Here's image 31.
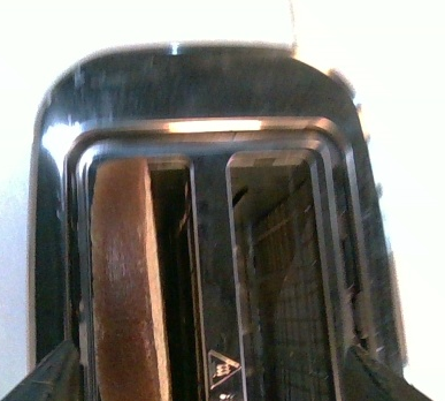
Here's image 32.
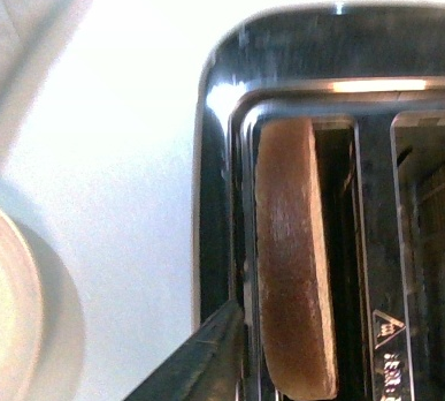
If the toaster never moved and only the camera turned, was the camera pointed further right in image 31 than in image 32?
Yes.

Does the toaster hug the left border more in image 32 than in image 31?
No.

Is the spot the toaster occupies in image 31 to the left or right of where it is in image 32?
Left.

